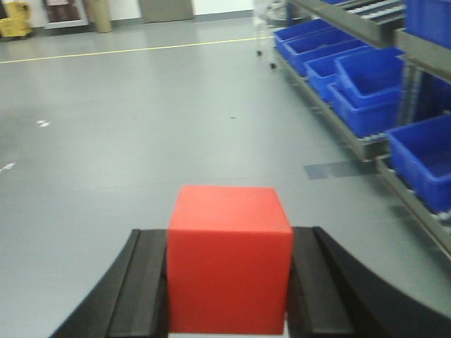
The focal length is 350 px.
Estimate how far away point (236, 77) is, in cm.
311.1
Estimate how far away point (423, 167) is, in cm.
115.0
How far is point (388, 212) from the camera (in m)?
1.502
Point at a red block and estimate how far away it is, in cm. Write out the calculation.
Pixel: (230, 232)
Edges: (167, 258), (289, 262)
Span in the image = √((289 − 167)² + (262 − 258)²) = 122 px
Real span ≈ 3.7 cm
Depth = focal length × real span / span in the image = 350 × 3.7 / 122 = 10.6 cm
